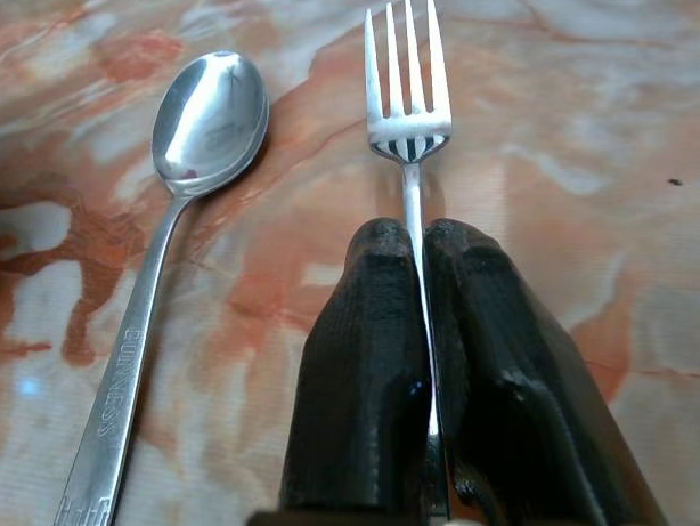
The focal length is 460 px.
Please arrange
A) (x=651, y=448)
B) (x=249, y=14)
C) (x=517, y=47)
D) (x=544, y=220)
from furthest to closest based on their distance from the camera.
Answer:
(x=249, y=14)
(x=517, y=47)
(x=544, y=220)
(x=651, y=448)

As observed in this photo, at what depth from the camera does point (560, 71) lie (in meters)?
0.162

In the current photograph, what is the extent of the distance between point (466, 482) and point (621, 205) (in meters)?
0.088

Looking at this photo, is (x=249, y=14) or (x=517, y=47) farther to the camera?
(x=249, y=14)

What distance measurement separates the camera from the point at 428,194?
12.9 centimetres

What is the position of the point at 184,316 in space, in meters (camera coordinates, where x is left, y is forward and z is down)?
(0.042, 0.115, 0.014)

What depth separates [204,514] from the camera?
0.089m

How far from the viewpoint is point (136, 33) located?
0.761 ft

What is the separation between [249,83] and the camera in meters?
0.158

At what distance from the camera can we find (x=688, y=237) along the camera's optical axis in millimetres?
113

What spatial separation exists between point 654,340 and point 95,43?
0.891 feet

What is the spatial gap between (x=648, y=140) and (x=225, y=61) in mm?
142

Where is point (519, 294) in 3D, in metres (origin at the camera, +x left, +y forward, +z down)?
(-0.027, 0.072, 0.005)

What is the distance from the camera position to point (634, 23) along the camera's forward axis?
178 millimetres

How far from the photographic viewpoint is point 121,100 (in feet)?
0.626

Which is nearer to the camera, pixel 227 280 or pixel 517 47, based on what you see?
pixel 227 280

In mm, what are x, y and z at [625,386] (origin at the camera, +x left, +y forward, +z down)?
(-56, 93, 25)

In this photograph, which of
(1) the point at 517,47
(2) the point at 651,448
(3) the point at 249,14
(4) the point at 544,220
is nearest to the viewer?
(2) the point at 651,448

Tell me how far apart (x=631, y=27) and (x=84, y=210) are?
0.698 ft

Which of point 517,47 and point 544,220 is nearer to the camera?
point 544,220

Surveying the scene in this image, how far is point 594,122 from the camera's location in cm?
14.3

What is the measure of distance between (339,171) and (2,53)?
228 mm

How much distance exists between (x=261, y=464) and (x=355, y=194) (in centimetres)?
7.5
